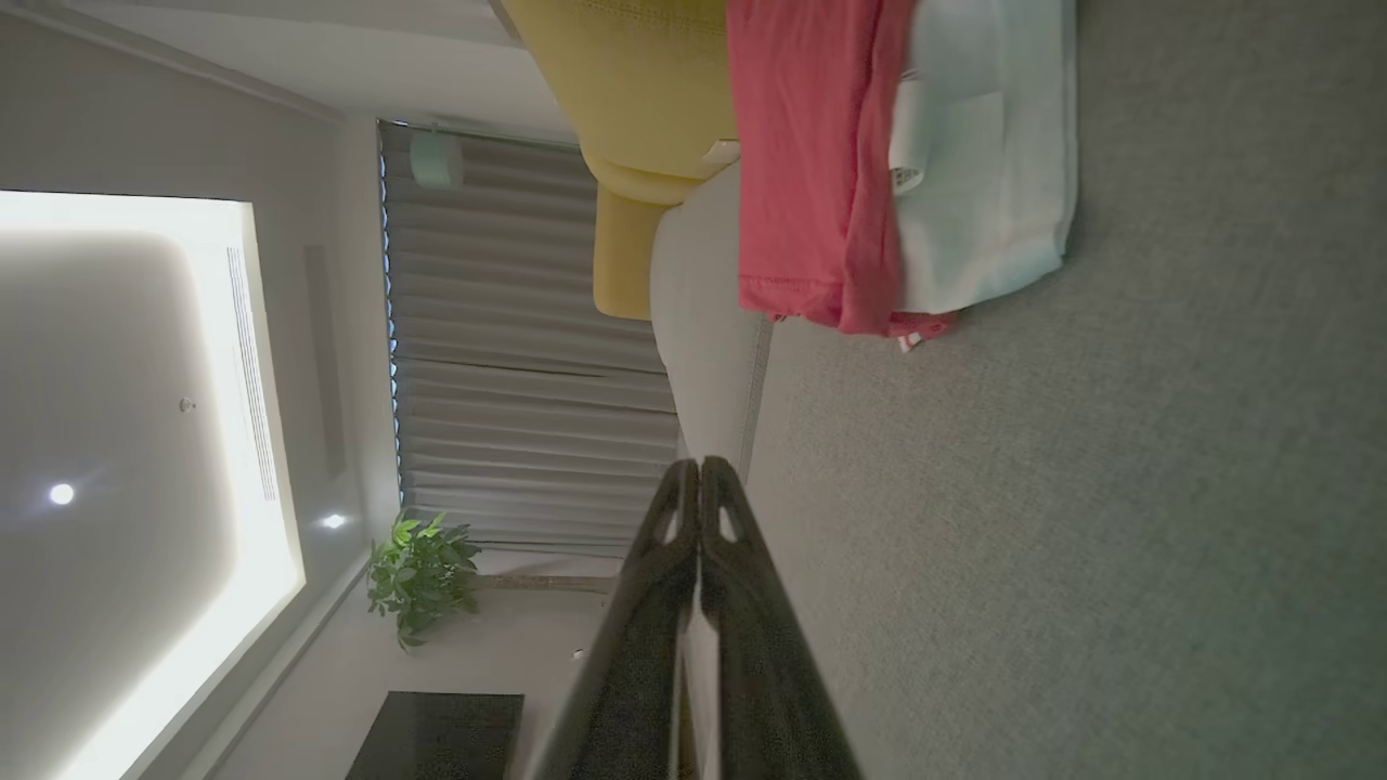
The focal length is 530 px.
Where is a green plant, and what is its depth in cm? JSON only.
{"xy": [420, 559], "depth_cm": 345.3}
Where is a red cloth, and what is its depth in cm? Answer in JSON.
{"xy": [816, 50], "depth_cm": 18.9}
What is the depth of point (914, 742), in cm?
19.2
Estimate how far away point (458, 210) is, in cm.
350.2
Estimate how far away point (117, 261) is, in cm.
199.0
